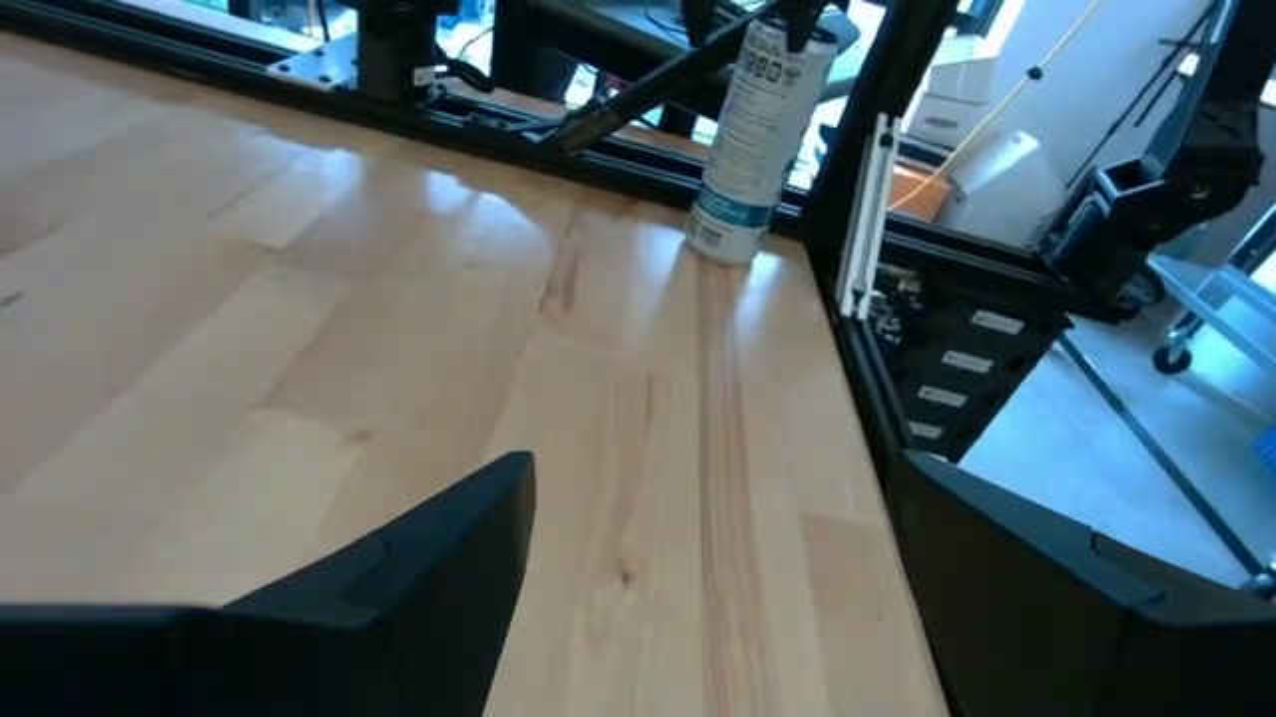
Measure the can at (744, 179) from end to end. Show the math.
True span ~ 14.0 cm
Endpoints: (718, 259), (787, 53)
Span in pixels = sqrt((787 - 718)**2 + (259 - 53)**2) = 217 px
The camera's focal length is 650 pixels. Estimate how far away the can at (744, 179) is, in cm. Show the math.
Distance = focal length * true span / span in pixels = 650 * 14.0 / 217 = 41.9 cm
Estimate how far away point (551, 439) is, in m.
0.29
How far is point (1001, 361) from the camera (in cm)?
57.1
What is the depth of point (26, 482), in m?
0.21
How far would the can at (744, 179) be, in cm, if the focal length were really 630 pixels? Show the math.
Distance = focal length * true span / span in pixels = 630 * 14.0 / 217 = 40.6 cm
